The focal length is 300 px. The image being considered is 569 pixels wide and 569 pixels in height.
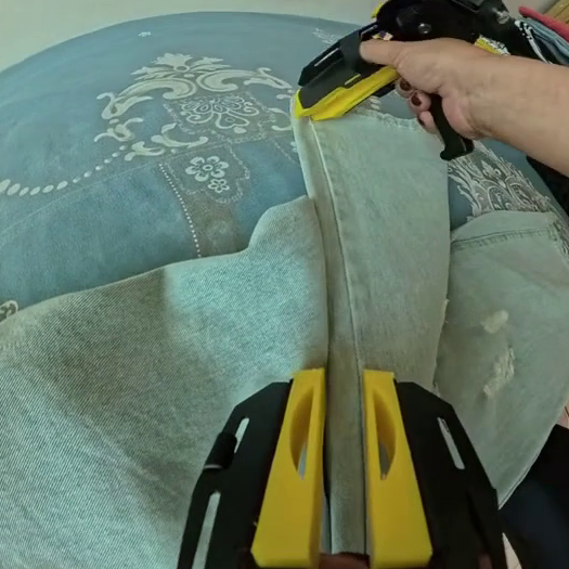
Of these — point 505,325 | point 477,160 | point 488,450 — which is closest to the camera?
point 488,450

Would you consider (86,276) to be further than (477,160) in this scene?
No

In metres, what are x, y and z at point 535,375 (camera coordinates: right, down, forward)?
(0.294, 0.086, 0.267)

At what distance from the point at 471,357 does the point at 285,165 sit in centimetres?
30.1

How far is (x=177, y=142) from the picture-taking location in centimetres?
35.9

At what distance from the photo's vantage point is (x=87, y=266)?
254 millimetres

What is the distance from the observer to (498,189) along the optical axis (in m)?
0.508

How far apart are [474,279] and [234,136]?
342 mm

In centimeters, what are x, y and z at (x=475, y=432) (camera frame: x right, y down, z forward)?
(17.3, 12.6, 21.6)

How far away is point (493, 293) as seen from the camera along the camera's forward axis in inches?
12.63

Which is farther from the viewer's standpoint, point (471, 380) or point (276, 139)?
point (276, 139)

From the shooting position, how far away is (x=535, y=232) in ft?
1.531

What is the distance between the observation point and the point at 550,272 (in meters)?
0.398

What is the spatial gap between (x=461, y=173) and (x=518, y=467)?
19.13 inches

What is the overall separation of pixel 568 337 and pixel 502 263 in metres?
0.152

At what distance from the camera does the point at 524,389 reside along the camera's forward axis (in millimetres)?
254

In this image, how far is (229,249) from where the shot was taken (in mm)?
288

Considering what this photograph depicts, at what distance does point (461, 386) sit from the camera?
0.240m

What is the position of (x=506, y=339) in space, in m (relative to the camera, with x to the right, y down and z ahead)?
(0.250, 0.047, 0.284)

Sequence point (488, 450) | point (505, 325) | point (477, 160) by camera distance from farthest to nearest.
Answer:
point (477, 160) > point (505, 325) > point (488, 450)

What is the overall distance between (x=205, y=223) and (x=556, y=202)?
33.04 inches

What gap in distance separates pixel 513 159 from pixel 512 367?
2.074ft
